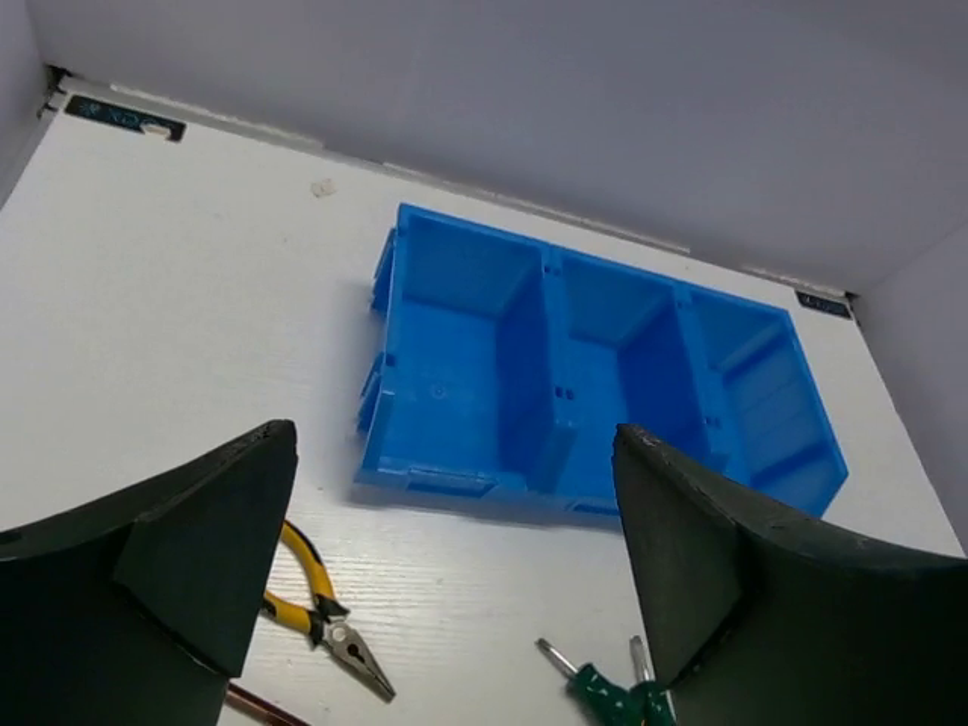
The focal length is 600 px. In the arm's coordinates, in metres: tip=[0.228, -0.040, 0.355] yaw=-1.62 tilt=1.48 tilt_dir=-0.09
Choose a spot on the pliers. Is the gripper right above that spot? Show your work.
Pliers: at (324, 626)
Going straight down, the gripper lands at: (281, 644)
Gap right in the picture ~ 0.027 m
Gap up in the picture ~ 0.012 m
Picture right, in the arm's axes = (cos(yaw), sin(yaw)) = (cos(-1.62), sin(-1.62)) = (-0.049, -0.999)
Picture up, in the arm's axes = (-sin(yaw), cos(yaw)) = (0.999, -0.049)
Move = gap right * picture right + gap up * picture up = 0.027 * (-0.049, -0.999) + 0.012 * (0.999, -0.049) = (0.011, -0.028) m
New position = tip + move = (0.228, -0.040) + (0.011, -0.028) = (0.239, -0.068) m
Length of the move = sqrt(0.011**2 + (-0.028)**2) = 0.030 m
Lined up (within 0.02 m)? 0.030 >= 0.02, so no
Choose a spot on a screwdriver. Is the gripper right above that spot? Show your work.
Screwdriver: at (646, 696)
Going straight down, the gripper lands at: (281, 644)
Gap right in the picture ~ 0.292 m
Gap up in the picture ~ -0.024 m
Picture right, in the arm's axes = (cos(yaw), sin(yaw)) = (cos(-1.62), sin(-1.62)) = (-0.049, -0.999)
Picture up, in the arm's axes = (-sin(yaw), cos(yaw)) = (0.999, -0.049)
Move = gap right * picture right + gap up * picture up = 0.292 * (-0.049, -0.999) + (-0.024) * (0.999, -0.049) = (-0.038, -0.291) m
New position = tip + move = (0.228, -0.040) + (-0.038, -0.291) = (0.190, -0.331) m
Length of the move = sqrt((-0.038)**2 + (-0.291)**2) = 0.293 m
Lined up (within 0.02 m)? 0.293 >= 0.02, so no
